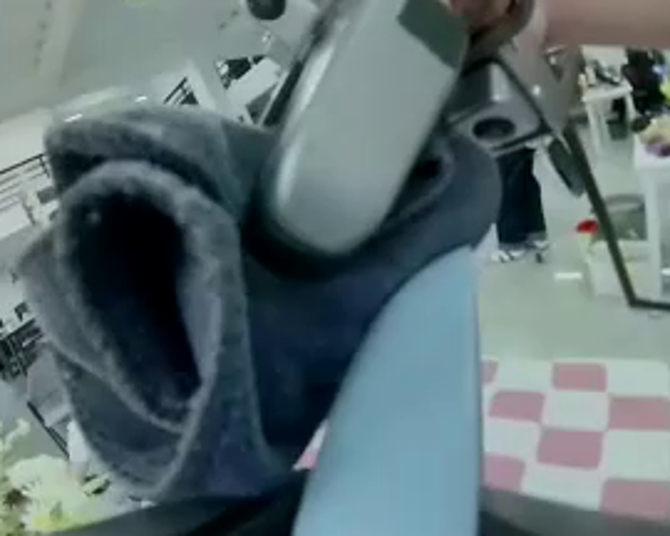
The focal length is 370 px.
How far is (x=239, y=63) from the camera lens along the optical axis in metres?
4.713

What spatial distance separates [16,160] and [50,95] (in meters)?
2.753

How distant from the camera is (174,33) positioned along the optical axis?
3.007m

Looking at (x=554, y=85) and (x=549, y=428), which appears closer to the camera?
(x=554, y=85)

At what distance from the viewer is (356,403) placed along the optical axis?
0.253 ft

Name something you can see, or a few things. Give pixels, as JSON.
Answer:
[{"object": "pale blue plate", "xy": [383, 452]}]

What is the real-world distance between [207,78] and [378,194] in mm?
4000

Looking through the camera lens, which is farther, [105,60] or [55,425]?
[105,60]

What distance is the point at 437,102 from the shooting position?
0.343ft

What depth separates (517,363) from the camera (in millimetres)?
590

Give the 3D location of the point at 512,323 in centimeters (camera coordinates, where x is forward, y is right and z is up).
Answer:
(197.9, 100.0, -30.9)

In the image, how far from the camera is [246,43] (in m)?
3.604

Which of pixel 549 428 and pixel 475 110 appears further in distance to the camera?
pixel 549 428

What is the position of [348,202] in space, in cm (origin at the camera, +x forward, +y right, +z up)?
(9.7, 0.4, 1.7)

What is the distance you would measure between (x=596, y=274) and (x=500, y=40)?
7.235ft

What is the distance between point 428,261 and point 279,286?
48 millimetres

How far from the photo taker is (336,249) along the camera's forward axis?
96 mm

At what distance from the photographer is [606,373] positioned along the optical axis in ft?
1.585
